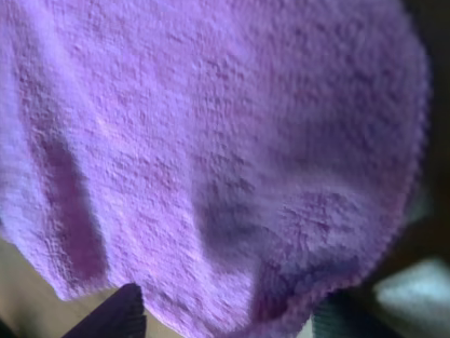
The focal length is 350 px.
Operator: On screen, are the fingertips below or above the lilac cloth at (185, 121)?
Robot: below
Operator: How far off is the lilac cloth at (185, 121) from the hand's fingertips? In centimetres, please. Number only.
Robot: 5.1
